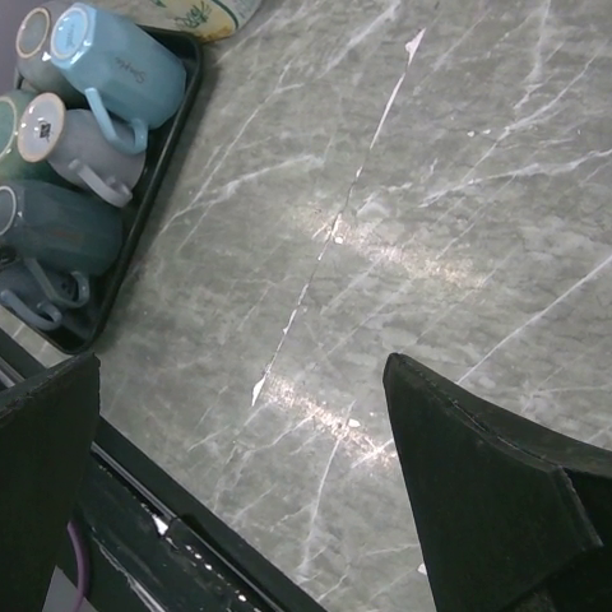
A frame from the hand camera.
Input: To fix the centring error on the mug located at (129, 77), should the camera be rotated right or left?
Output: left
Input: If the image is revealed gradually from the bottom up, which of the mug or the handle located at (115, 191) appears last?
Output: the mug
